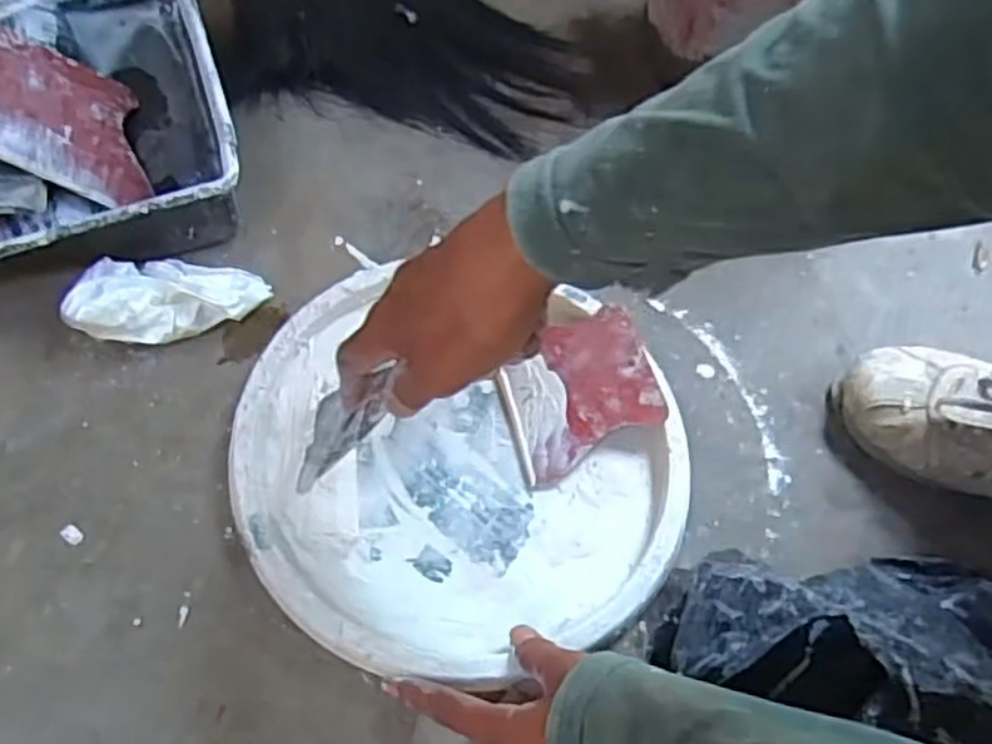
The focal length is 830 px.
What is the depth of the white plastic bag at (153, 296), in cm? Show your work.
Opposite edges: (65, 295), (270, 299)
True span ~ 14.5 cm
Span in the image = sqrt((270 - 65)**2 + (299 - 295)**2) = 205 px
Depth = focal length * true span / span in the image = 830 * 14.5 / 205 = 58.7 cm
